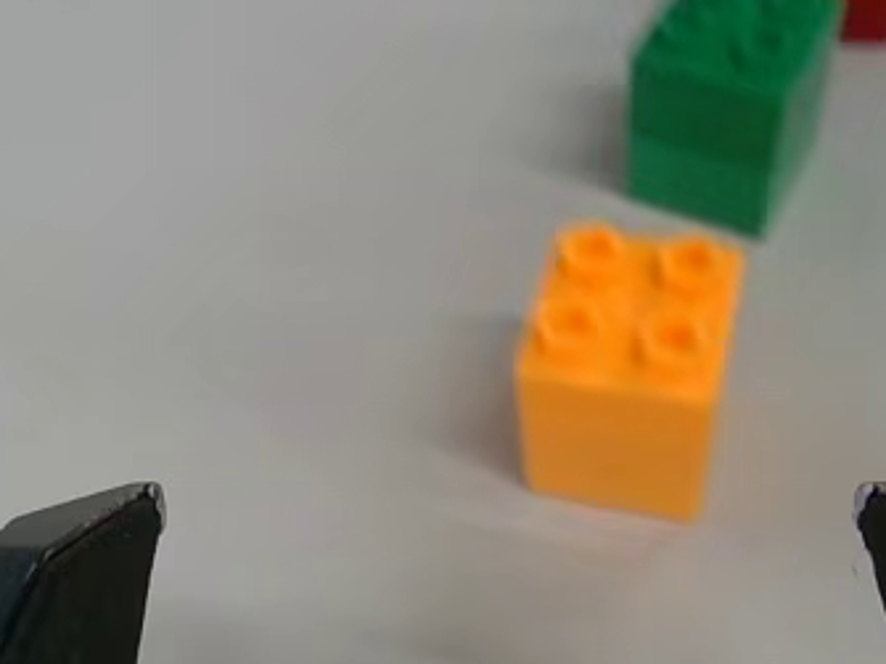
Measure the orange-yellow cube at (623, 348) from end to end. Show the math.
True size ≈ 4.4 cm
Edge pixels: (595, 504), (643, 239)
Size in pixels = sqrt((643 - 595)^2 + (504 - 239)^2) = 269 px
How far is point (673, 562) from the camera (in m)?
0.170
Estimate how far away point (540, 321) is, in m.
0.156
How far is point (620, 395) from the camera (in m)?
0.153
